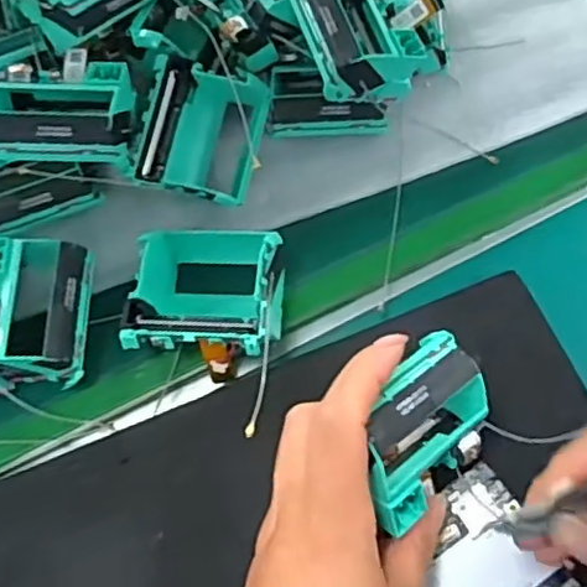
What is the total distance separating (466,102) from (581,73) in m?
0.07

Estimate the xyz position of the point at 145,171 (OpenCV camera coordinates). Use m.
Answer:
(-0.074, -0.065, 0.392)

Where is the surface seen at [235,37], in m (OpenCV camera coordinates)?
(-0.028, -0.136, 0.387)

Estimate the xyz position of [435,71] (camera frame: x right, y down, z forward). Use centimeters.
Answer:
(8.6, -13.3, 42.3)

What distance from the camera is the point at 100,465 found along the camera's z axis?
35.4cm

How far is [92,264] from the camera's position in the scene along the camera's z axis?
1.268 feet

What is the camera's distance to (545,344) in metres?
0.35

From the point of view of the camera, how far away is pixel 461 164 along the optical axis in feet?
1.32

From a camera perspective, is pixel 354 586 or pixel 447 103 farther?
pixel 447 103

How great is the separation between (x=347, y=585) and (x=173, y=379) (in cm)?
15.4

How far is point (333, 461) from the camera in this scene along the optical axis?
263 millimetres

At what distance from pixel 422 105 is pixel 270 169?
0.10 m

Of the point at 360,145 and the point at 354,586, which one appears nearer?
the point at 354,586

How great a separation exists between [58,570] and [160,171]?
19.4cm

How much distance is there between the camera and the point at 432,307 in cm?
38.1

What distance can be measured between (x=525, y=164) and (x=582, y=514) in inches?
9.23

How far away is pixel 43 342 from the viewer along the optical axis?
361 millimetres

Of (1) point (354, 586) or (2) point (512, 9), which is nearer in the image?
(1) point (354, 586)

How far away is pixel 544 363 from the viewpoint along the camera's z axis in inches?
13.88

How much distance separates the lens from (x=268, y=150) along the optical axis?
41.3cm

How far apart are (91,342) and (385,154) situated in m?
0.18
